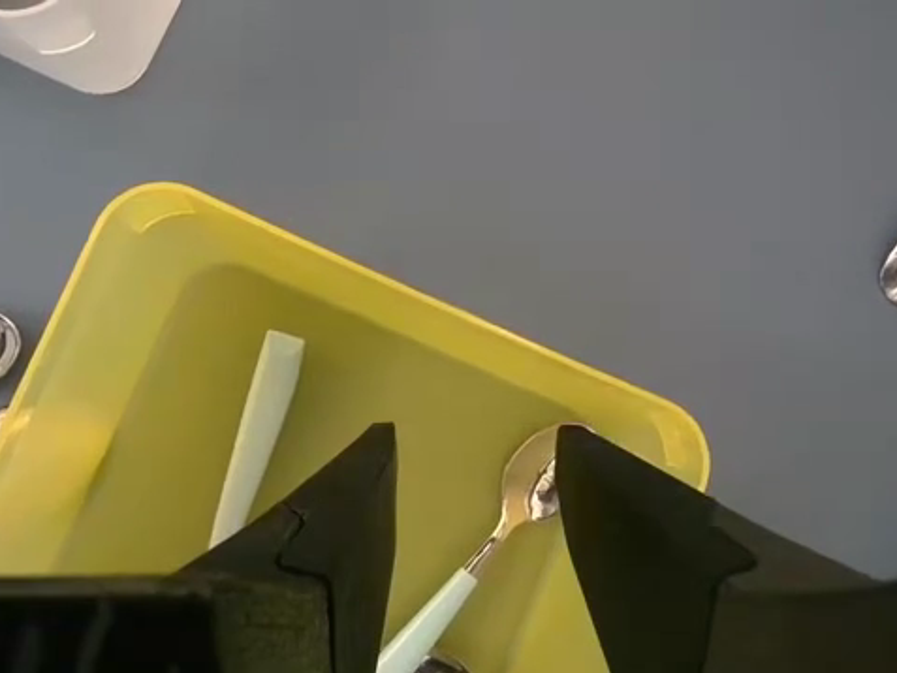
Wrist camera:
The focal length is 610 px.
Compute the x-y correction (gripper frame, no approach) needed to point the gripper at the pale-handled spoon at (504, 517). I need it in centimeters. Right by 2.0cm / down by 8.6cm.
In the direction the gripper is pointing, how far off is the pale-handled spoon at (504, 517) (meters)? About 0.099m.
